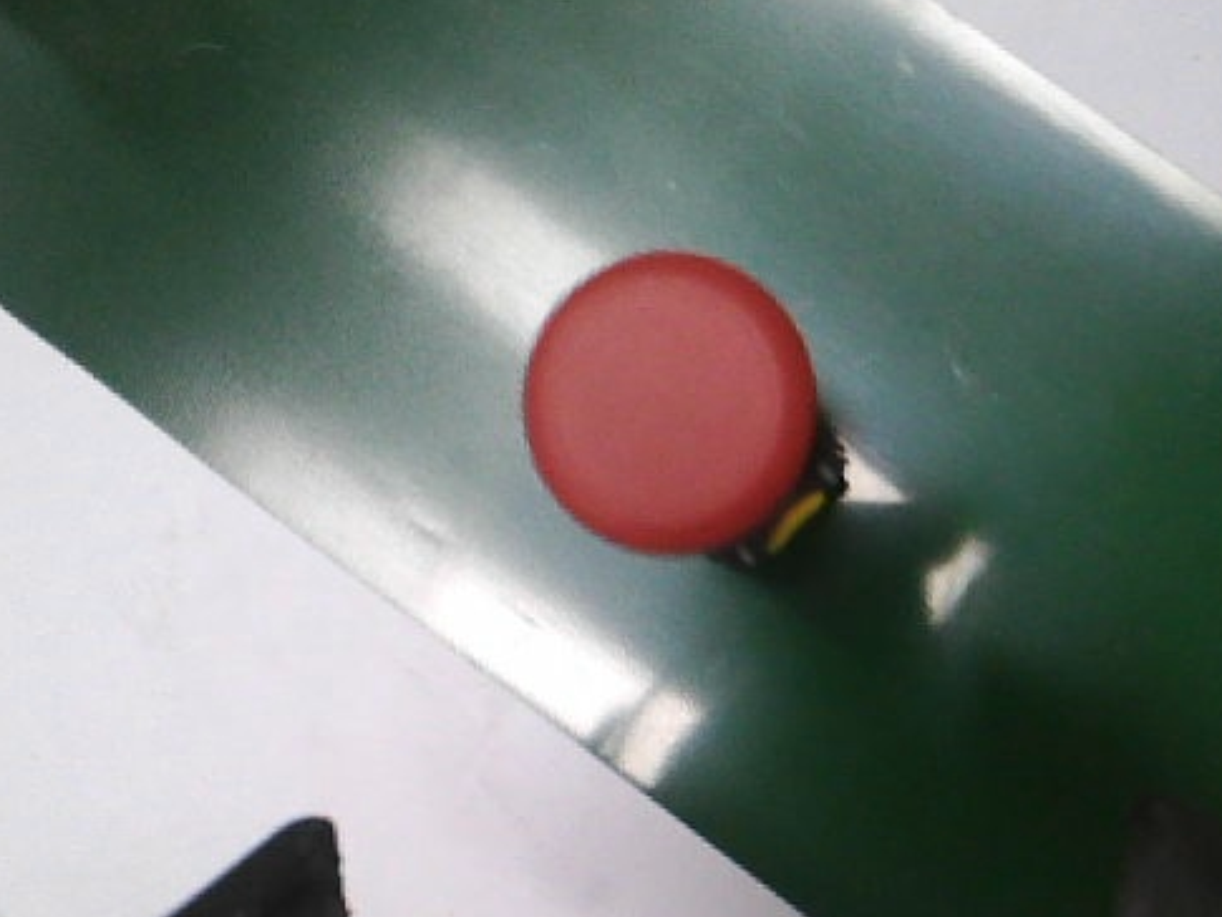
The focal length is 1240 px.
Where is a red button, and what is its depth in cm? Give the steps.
Location: (671, 404)
Edges: (671, 253), (671, 552)
Size in pixels = 552 - 253 = 299 px
True size ≈ 3.4 cm
Depth = focal length × true size / size in pixels = 1240 × 3.4 / 299 = 14.1 cm
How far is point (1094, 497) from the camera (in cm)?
22.2
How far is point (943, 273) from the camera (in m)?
0.224
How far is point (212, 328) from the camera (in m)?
0.242
